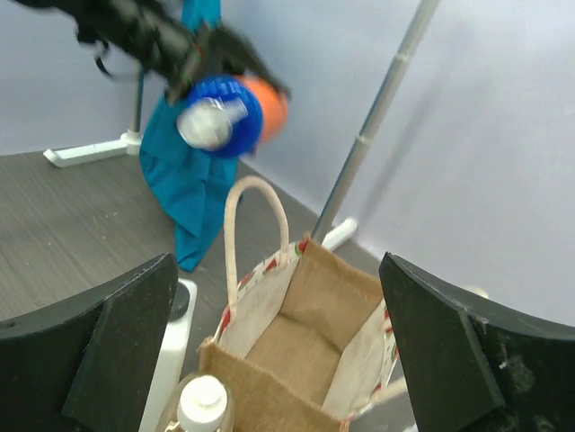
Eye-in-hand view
> Okay, the surface at (328, 111) versus the surface at (490, 241): which one's closer to the camera?
surface at (490, 241)
> Let me know the depth of the surface at (172, 133). Measure in cm. Number only.
48.8
> How far into the scene is the surface at (248, 121), counting from the camera in cm? Number only.
23.7
> How far away does the surface at (490, 399) sit from the point where this was shot in cm? Number only.
7.1
> Tell which is farther away: the surface at (290, 349) or the surface at (367, 204).
surface at (367, 204)
> How far would I have to move to get from the surface at (367, 204) to the surface at (290, 349) in a straight line in cm? Number only.
37.0
